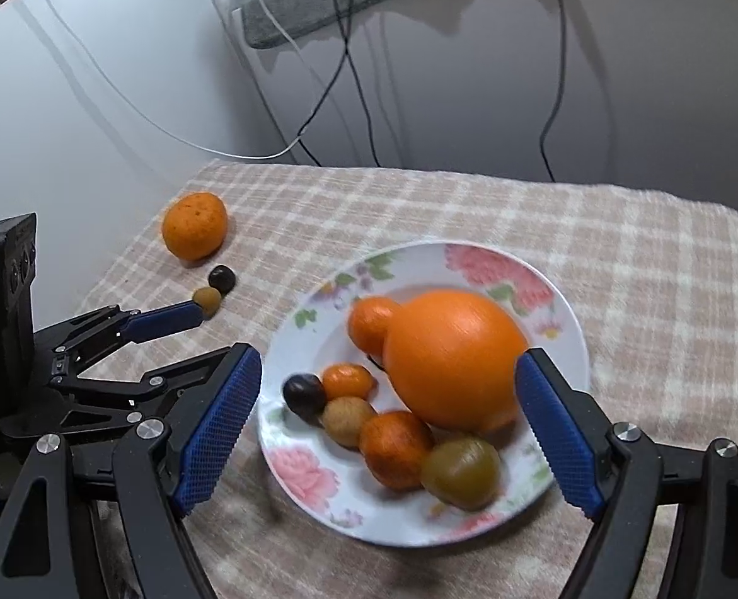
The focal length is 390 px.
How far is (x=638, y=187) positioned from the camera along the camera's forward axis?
0.375 meters

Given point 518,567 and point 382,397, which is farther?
point 382,397

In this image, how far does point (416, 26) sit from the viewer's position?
0.361m

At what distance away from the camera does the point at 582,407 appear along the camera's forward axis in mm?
82

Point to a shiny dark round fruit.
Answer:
[304, 393]

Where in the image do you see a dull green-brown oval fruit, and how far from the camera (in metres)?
(461, 471), 0.142 metres

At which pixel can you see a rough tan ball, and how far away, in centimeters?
(346, 421), 19.2 centimeters

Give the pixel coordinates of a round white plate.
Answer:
[565, 336]

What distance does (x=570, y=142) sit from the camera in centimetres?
38.7

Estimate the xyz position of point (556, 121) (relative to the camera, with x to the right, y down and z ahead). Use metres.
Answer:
(0.216, -0.200, 0.374)

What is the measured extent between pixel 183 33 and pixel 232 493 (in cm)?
58.0

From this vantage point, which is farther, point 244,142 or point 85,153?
point 244,142

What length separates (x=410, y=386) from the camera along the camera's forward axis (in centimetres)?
16.8

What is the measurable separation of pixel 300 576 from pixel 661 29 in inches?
19.95

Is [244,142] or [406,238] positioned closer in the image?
[406,238]

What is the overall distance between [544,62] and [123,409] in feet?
1.504

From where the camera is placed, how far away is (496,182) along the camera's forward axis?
1.004ft

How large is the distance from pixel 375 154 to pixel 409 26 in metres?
0.228

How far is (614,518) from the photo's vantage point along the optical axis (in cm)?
5.1

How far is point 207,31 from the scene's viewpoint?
17.82 inches

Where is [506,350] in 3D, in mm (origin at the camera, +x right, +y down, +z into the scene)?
(56, 22, 153)
